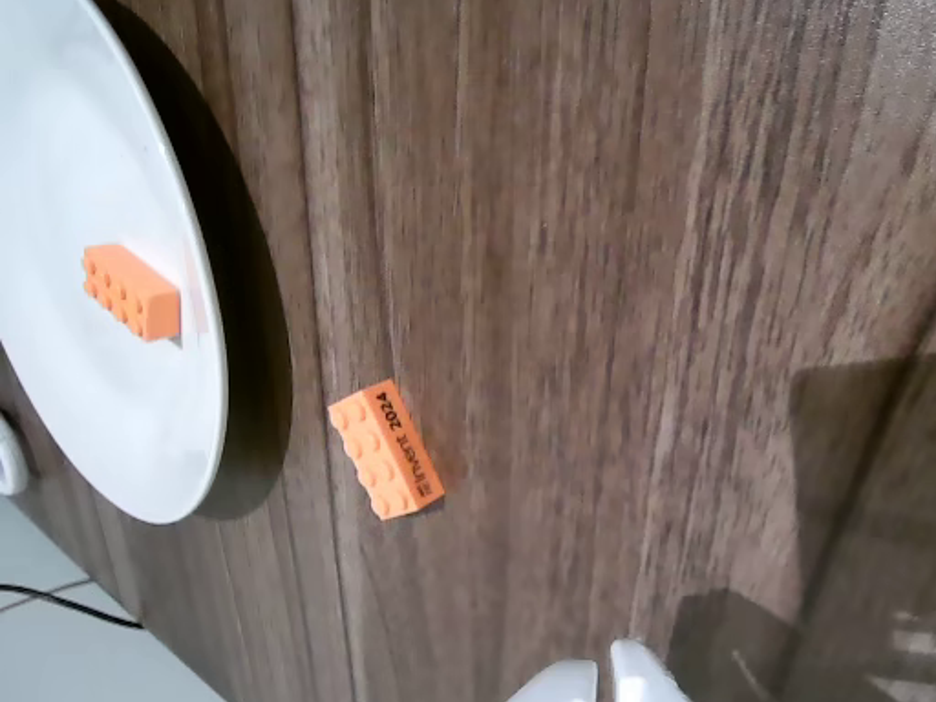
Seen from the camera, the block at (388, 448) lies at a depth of 16.3 cm.
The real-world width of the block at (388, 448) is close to 2.0 cm.
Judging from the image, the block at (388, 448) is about 3.5 cm long.
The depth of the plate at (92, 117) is 20.6 cm.
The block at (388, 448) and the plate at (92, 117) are 15.6 cm apart.
